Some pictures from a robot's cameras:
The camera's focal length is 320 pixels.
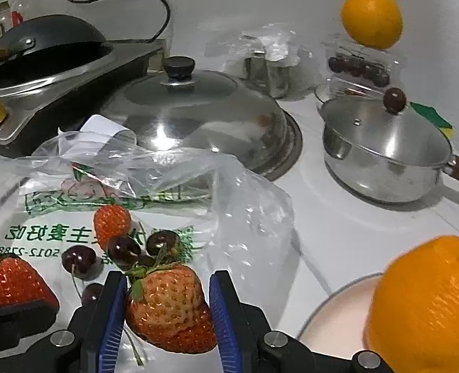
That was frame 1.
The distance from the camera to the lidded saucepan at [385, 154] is 0.28 m.
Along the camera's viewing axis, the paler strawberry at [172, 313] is 0.10 m out.
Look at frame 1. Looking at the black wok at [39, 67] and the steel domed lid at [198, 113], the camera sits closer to the steel domed lid.
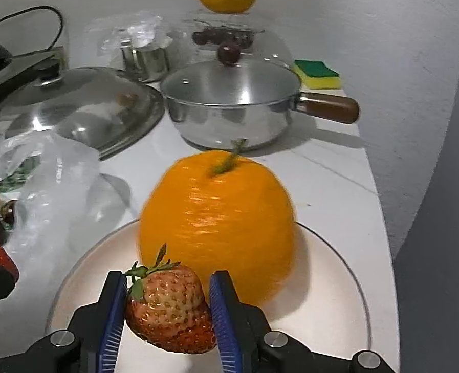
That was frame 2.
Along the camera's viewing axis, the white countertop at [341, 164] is 0.33 m out.
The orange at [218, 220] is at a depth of 0.14 m.
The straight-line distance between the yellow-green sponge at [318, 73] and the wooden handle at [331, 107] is 0.23 m.
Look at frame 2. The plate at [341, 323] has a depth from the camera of 0.17 m.
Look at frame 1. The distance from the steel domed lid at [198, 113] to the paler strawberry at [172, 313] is 0.28 m.
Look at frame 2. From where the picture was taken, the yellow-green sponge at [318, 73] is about 0.51 m away.
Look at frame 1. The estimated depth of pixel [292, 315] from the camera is 0.22 m.
